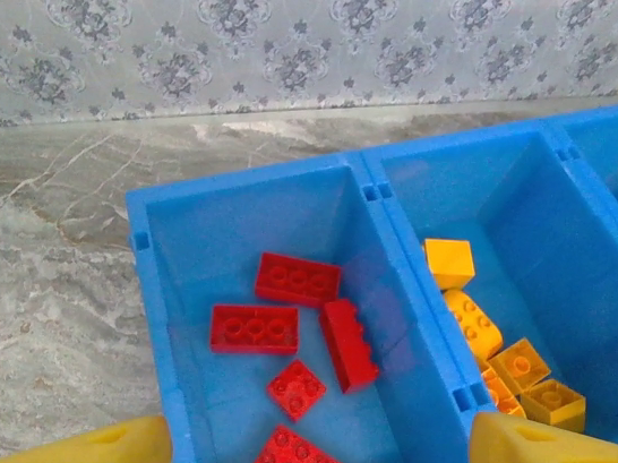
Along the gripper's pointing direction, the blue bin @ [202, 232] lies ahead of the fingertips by 8.6 inches.
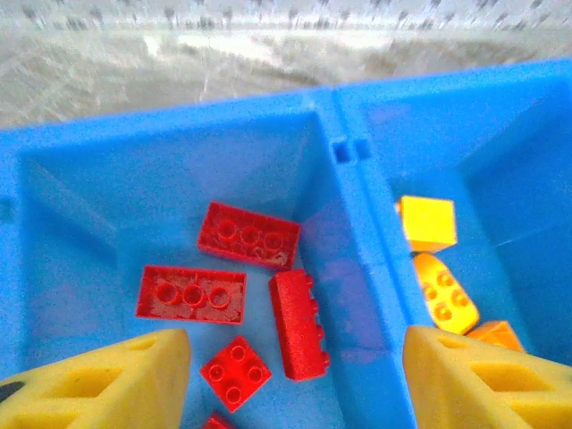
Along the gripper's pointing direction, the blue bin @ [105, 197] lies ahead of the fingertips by 4.4 inches.
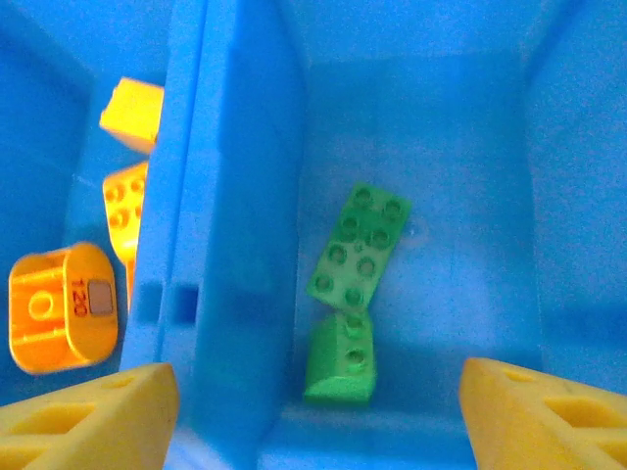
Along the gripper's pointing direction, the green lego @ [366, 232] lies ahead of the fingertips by 4.2 inches.
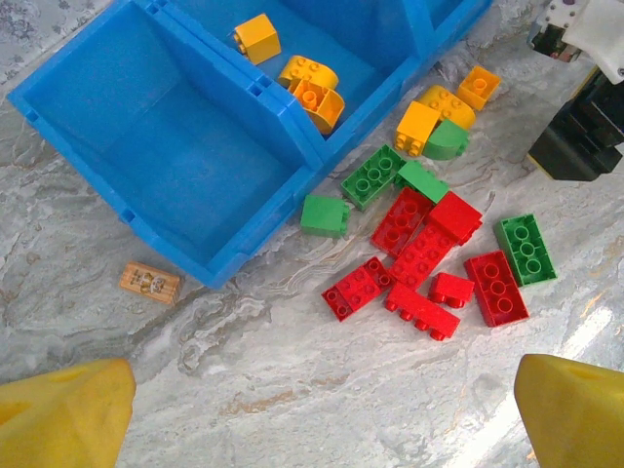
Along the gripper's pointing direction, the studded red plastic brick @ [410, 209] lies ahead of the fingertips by 11.0 inches.
